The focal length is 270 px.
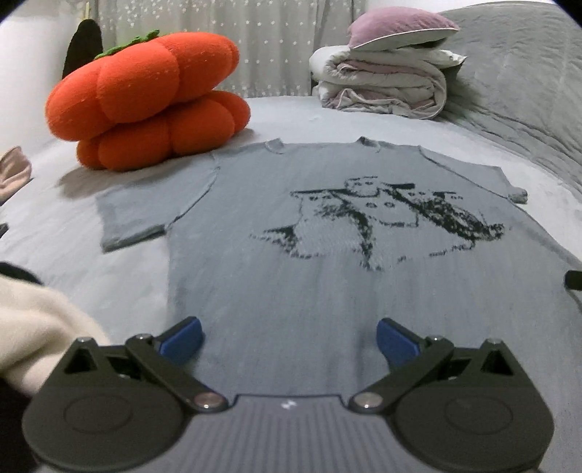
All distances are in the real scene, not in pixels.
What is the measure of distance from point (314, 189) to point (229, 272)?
0.475ft

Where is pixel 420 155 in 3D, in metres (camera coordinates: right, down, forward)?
(0.220, -0.165, 0.393)

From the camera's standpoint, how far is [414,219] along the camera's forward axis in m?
0.232

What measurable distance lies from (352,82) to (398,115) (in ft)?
0.634

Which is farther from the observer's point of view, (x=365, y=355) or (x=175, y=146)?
(x=175, y=146)

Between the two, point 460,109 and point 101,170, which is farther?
point 460,109

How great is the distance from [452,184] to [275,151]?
252mm

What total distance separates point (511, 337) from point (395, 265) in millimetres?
99

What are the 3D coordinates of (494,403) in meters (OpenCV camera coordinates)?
(0.050, 0.035, 0.044)

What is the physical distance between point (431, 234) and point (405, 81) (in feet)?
2.786

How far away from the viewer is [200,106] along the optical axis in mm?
380

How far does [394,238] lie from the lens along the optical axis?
20.5cm

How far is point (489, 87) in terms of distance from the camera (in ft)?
1.983

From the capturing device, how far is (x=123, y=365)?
0.253ft

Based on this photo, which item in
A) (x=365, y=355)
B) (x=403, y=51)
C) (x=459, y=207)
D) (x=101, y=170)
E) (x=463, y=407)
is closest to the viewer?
(x=463, y=407)

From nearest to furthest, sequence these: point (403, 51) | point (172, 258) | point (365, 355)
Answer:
point (365, 355) → point (172, 258) → point (403, 51)

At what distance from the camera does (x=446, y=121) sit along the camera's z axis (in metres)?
0.796

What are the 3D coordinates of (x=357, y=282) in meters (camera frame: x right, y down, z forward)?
(0.044, 0.017, 0.167)

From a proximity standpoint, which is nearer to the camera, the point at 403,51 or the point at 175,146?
the point at 175,146

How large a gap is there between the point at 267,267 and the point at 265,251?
0.057 ft

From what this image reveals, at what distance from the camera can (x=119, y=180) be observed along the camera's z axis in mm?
327

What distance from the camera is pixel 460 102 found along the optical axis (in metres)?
0.755

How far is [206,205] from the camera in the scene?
24.7 cm
